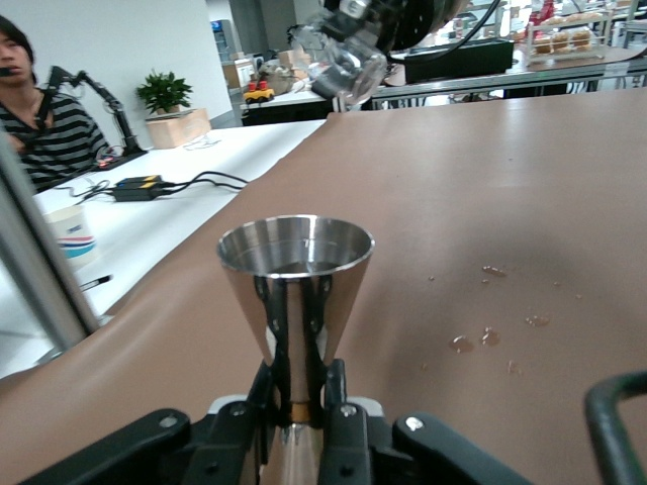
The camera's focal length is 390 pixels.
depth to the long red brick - not in the image
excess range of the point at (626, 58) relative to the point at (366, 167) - 0.794 m
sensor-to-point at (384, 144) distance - 0.985 m
